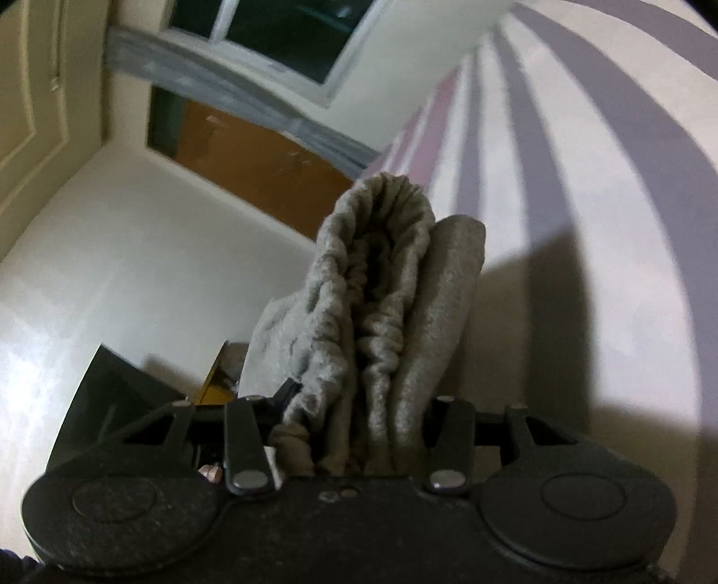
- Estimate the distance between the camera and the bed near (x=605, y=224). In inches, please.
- About 5.9 inches.
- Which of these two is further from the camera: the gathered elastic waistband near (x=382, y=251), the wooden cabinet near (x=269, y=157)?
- The wooden cabinet.
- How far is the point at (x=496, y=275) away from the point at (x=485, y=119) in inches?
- About 12.5 inches.
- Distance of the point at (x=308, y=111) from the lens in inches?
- About 77.3 inches.
